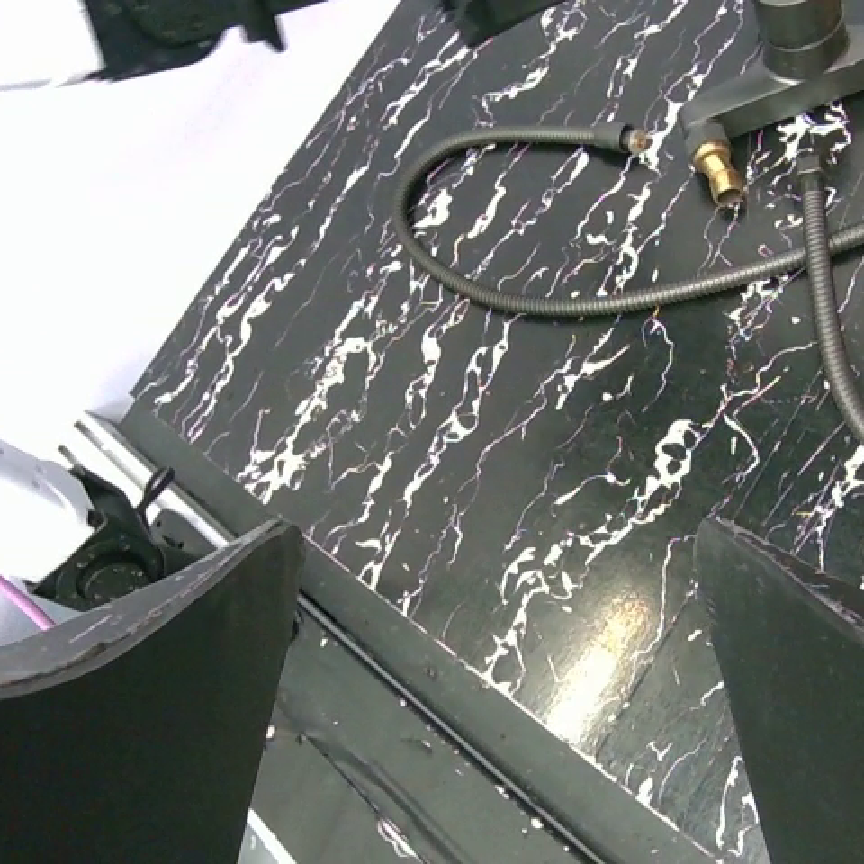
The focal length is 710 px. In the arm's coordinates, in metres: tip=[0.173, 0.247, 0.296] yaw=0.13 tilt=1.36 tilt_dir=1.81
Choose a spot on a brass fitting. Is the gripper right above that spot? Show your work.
Brass fitting: pixel (711, 157)
Going straight down, the gripper lands at: (743, 686)
Error right in the image ≈ 0.038 m (measured in the arm's xy plane; from this camera angle, the point appears left of the landing spot)
Error up in the image ≈ 0.333 m
Image right, in the arm's axes = (cos(yaw), sin(yaw)) = (cos(0.13), sin(0.13)) = (0.992, 0.130)
Image up, in the arm's axes = (-sin(yaw), cos(yaw)) = (-0.130, 0.992)
Move = error right · image right + error up · image up = 0.038 · (0.992, 0.130) + 0.333 · (-0.130, 0.992) = (-0.006, 0.335) m
Target = tip + move = (0.173, 0.247) + (-0.006, 0.335) = (0.167, 0.582) m
Length of the move = √((-0.006)² + 0.335²) = 0.335 m
Lined up (within 0.02 m)? 0.335 ≥ 0.02, so no
